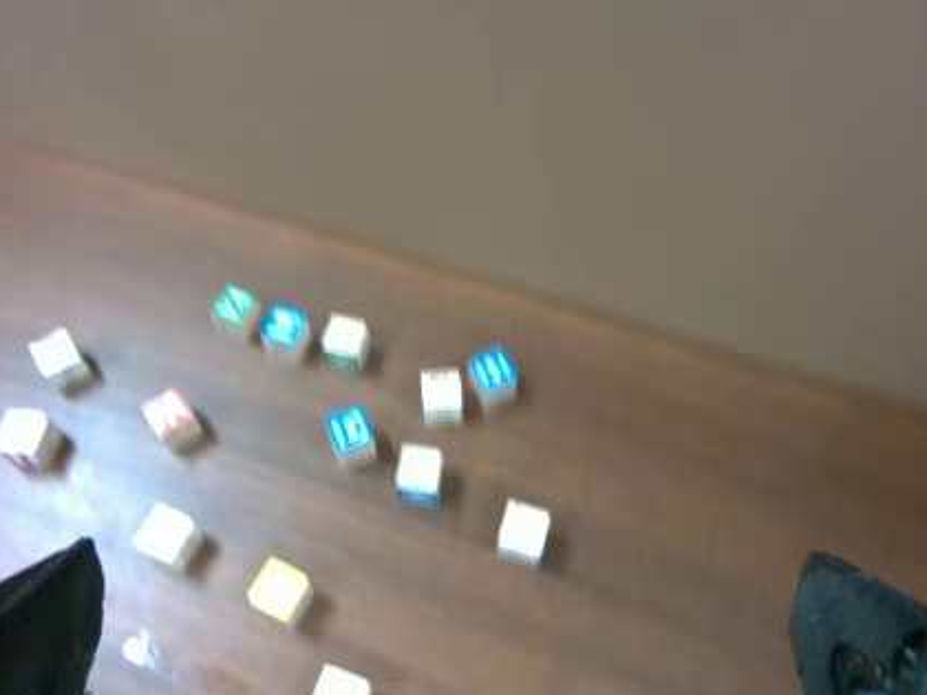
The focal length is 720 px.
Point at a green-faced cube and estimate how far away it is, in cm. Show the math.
Location: (345, 336)
Opposite edges: (339, 369), (352, 315)
Size in pixels = √((352 - 339)² + (369 - 315)²) = 56 px
Physical size ≈ 4.6 cm
Depth = focal length × physical size / size in pixels = 720 × 4.6 / 56 = 59.1 cm
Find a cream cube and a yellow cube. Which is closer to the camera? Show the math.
Cream cube: at (442, 389), depth ≈ 56.5 cm
Yellow cube: at (281, 592), depth ≈ 47.3 cm
Compare the depths: 47.3 < 56.5
Closer: yellow cube
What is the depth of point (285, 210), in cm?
69.4
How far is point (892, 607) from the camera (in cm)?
7.5
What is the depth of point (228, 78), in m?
0.576
